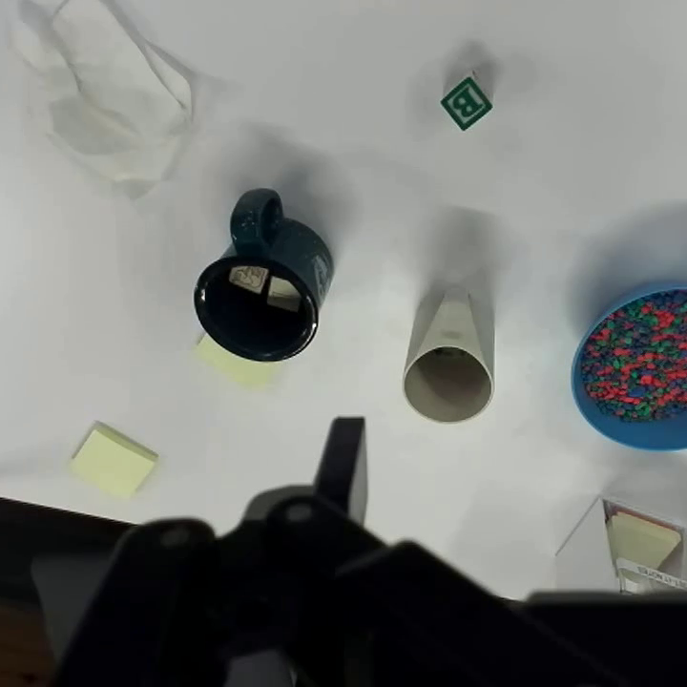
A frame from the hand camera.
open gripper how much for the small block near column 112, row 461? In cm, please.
Looks like 8 cm.

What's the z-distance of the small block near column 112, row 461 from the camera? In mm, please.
It's roughly 821 mm from the lens.

